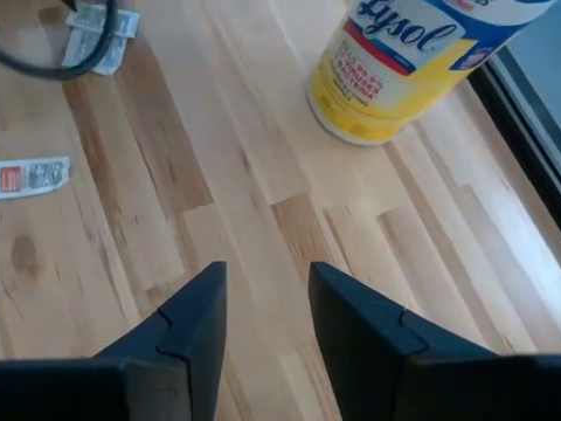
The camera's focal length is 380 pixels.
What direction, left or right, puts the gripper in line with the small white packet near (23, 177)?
Left.

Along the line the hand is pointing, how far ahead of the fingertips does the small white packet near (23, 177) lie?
20 centimeters.

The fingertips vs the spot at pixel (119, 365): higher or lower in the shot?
Higher.

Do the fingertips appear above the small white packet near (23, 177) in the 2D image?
No.

